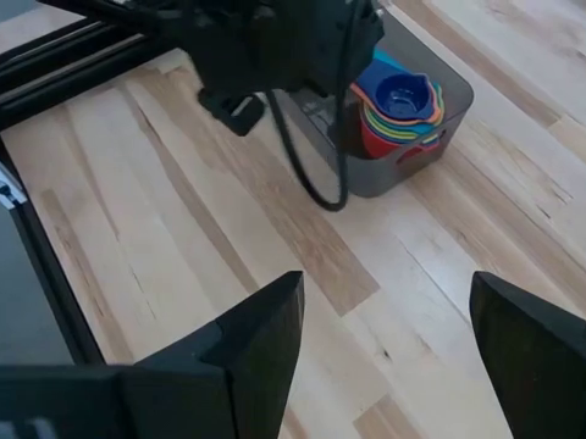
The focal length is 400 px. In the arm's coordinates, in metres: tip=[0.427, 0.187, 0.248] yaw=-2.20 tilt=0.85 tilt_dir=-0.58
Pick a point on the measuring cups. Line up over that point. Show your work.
Measuring cups: pixel (398, 100)
Spot straight below the gripper: (380, 381)
Error right in the image ≈ 0.022 m
Error up in the image ≈ 0.241 m
Image right, in the arm's axes = (cos(yaw), sin(yaw)) = (cos(-2.20), sin(-2.20)) = (-0.589, -0.808)
Image up, in the arm's axes = (-sin(yaw), cos(yaw)) = (0.808, -0.589)
Move = error right × image right + error up × image up = 0.022 × (-0.589, -0.808) + 0.241 × (0.808, -0.589) = (0.182, -0.160) m
Goal = tip + move = (0.427, 0.187) + (0.182, -0.160) = (0.609, 0.027) m
Length of the move = √(0.182² + (-0.160)²) = 0.242 m
Lined up already (within 0.02 m)? 0.242 ≥ 0.02, so no
